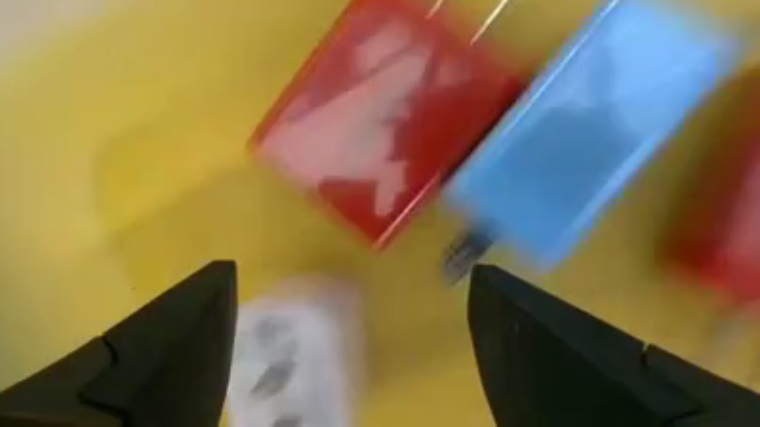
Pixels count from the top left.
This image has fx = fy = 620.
Input: Suppose a calibration error shifted a marker from the red block at (395, 98) to the blue plug block at (606, 101). In which direction is the shift, right or left?
Output: Right
Input: If a tool must reach the red block at (395, 98) from the side facing the blue plug block at (606, 101), is that left or right, from the camera's view?
Output: Right
